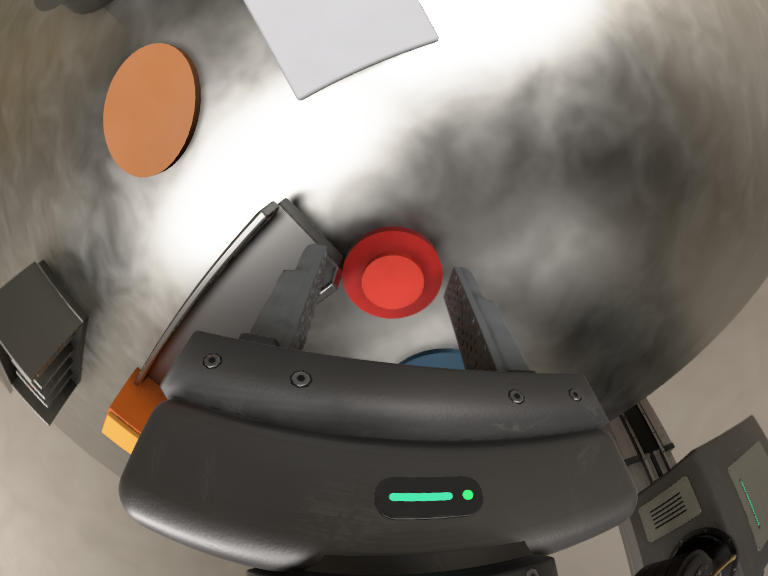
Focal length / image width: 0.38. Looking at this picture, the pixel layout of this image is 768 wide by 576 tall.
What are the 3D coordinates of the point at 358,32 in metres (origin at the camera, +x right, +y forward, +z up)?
(-0.013, 0.105, 0.125)

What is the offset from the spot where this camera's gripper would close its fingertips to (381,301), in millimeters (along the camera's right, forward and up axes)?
(-4, 23, -16)

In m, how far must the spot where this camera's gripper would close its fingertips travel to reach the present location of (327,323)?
0.073

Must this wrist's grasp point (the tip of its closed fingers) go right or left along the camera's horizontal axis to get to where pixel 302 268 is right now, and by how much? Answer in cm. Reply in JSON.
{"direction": "left", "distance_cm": 3.6}

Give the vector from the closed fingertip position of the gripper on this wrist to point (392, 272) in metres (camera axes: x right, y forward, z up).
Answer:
(0.003, 0.013, 0.000)

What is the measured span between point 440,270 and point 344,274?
0.057 m

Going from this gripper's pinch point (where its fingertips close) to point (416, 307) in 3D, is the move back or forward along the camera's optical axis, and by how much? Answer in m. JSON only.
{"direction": "forward", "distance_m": 0.032}

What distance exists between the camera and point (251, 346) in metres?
0.062

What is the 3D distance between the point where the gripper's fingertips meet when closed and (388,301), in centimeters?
2.8

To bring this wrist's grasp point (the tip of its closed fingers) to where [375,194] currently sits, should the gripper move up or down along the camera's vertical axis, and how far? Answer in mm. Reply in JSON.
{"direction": "up", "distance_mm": 43}

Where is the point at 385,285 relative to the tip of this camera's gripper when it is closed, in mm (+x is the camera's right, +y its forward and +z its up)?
(-1, 17, -7)

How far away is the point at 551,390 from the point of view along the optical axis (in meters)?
0.066

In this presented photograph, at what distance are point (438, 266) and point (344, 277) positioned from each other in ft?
0.184

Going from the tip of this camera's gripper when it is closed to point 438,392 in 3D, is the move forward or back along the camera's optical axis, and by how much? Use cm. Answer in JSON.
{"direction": "back", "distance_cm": 9.1}

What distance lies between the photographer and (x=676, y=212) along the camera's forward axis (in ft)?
0.481

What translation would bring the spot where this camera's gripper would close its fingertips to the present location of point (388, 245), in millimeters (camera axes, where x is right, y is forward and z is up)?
(0, 11, 16)

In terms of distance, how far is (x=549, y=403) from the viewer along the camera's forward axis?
0.203ft

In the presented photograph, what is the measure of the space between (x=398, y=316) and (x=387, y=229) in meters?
0.058

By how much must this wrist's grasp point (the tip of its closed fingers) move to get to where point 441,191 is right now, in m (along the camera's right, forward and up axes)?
(0.030, 0.002, 0.045)

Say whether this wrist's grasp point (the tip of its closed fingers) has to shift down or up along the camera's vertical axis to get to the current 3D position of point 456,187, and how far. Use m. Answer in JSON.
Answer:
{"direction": "up", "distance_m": 0.047}
